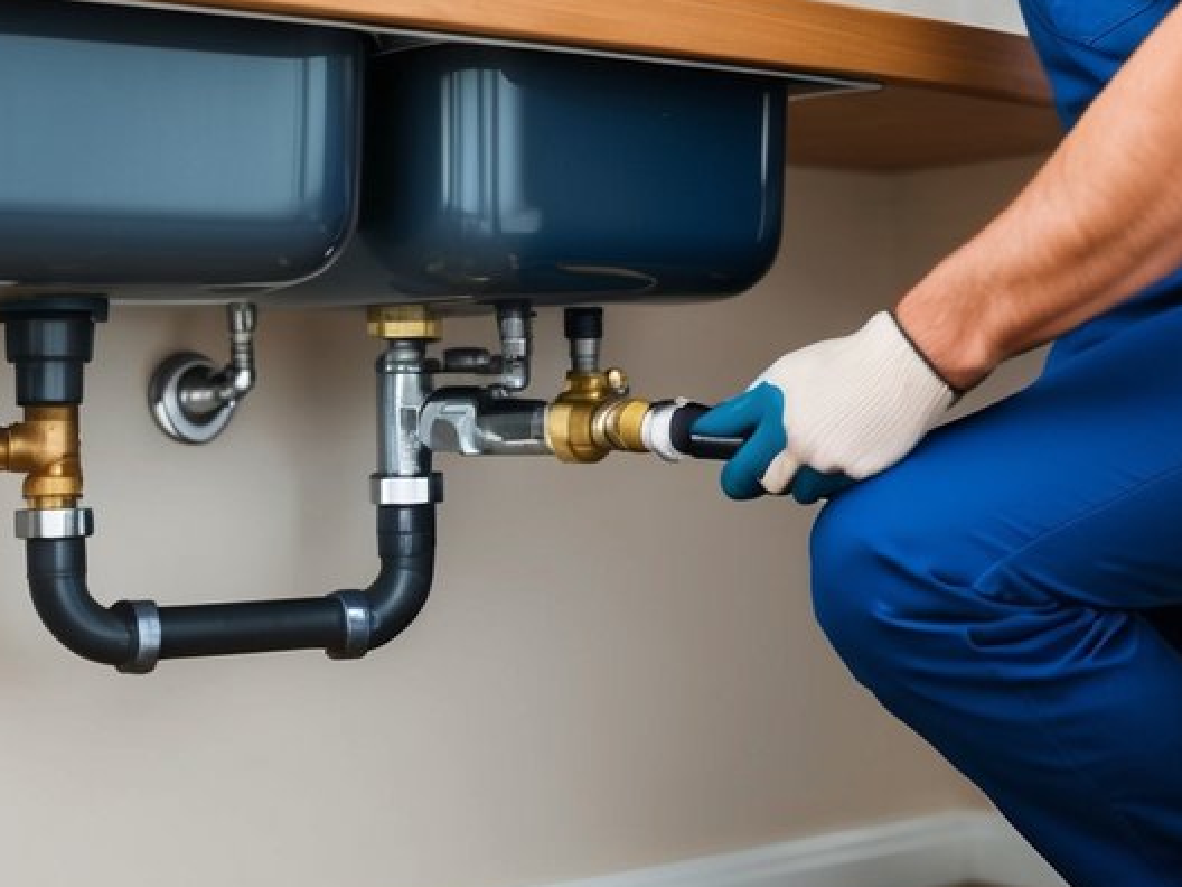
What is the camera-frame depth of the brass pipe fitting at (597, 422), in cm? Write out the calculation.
Edges: (547, 408), (650, 408)
Actual span across the view ≈ 7.5 cm
Apparent span = 650 - 547 = 103 px
Focal length ≈ 2300 px
Depth = focal length × actual span / apparent span = 2300 × 7.5 / 103 = 167.5 cm
